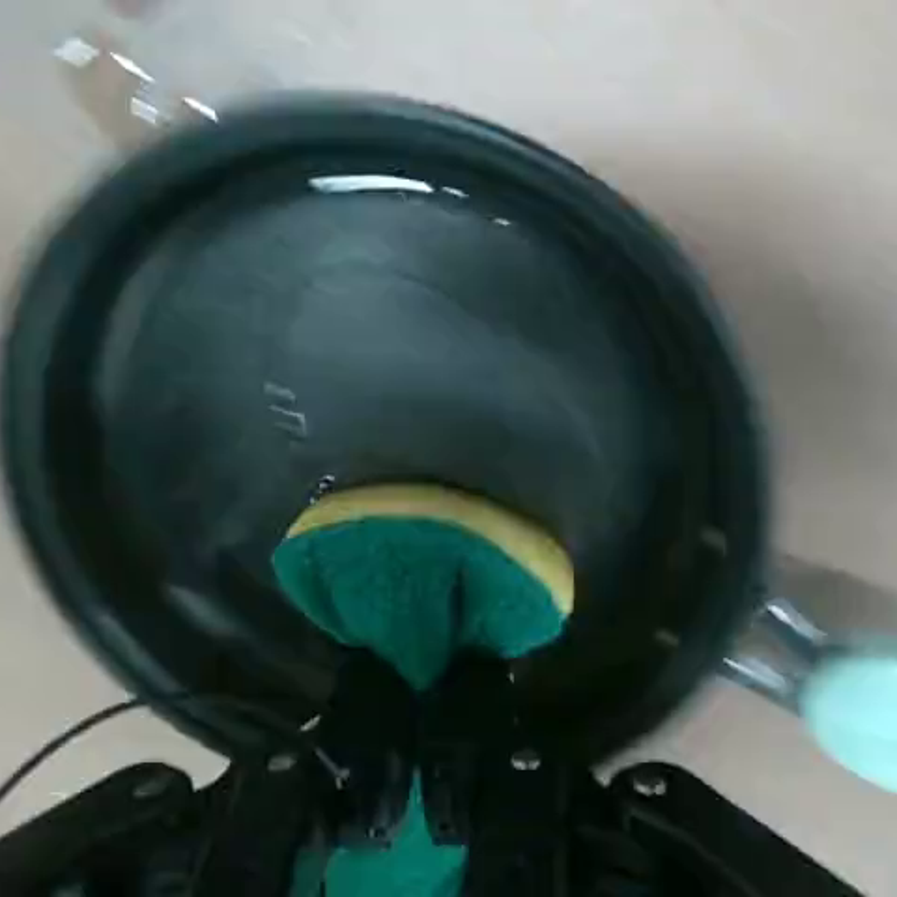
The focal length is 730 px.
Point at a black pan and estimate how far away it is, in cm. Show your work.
Location: (326, 290)
Edges: (2, 362), (761, 464)
Span in the image = √((761 − 2)² + (464 − 362)²) = 766 px
Actual span ≈ 16.0 cm
Distance = focal length × actual span ÷ span in the image = 730 × 16.0 ÷ 766 = 15.2 cm
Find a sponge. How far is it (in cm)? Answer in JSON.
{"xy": [417, 574], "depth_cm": 13.9}
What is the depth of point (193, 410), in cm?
17.0
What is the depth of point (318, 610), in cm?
14.2
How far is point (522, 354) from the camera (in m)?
0.157
